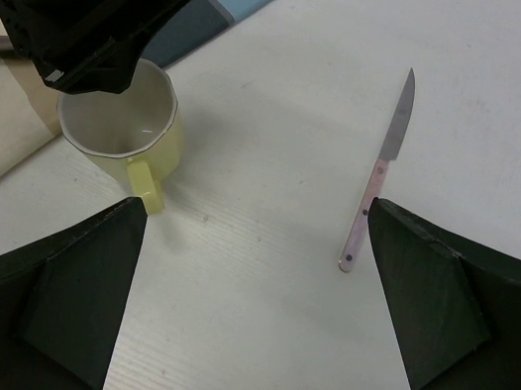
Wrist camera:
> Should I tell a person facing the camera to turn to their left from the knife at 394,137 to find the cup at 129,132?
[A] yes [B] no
[B]
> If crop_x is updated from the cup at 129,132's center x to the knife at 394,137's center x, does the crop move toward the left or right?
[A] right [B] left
[A]
